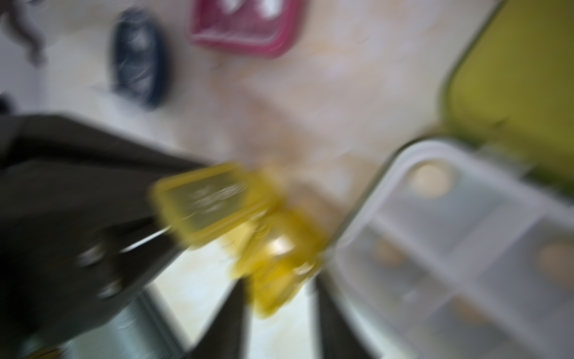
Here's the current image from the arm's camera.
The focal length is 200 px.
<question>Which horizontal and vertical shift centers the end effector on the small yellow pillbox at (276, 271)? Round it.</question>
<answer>left by 0.00 metres, up by 0.01 metres</answer>
